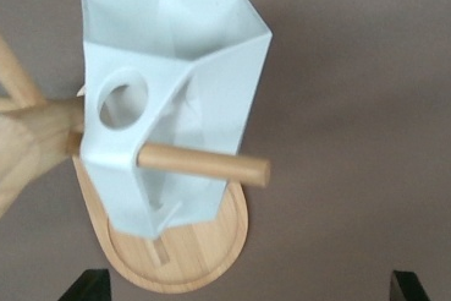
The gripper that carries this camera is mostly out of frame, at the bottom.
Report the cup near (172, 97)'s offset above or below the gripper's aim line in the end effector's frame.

Up by 69 mm

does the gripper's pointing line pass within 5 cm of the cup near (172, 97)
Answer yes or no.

No

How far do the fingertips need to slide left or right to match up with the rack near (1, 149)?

Left by 75 mm

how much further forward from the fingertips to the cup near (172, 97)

17 mm

